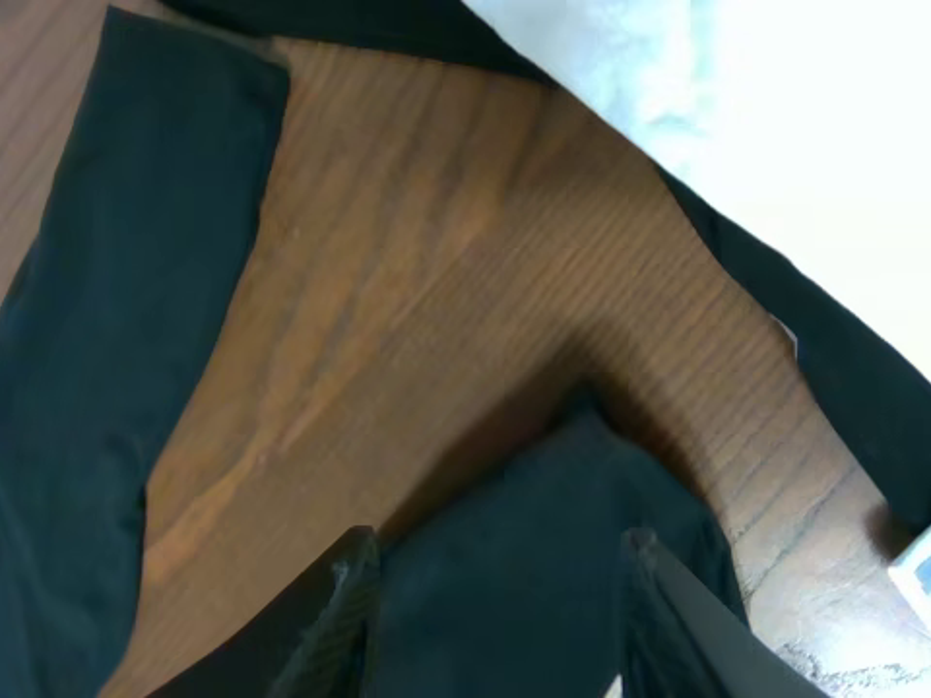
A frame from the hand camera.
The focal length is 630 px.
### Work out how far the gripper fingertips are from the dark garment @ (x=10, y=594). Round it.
Close to 35 centimeters.

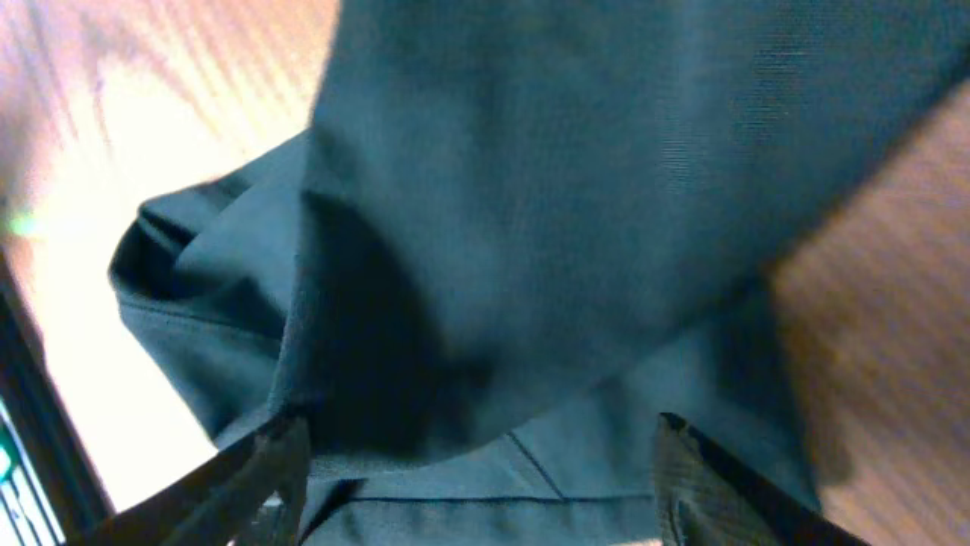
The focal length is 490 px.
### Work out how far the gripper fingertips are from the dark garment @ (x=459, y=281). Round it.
Close to 4 centimeters.

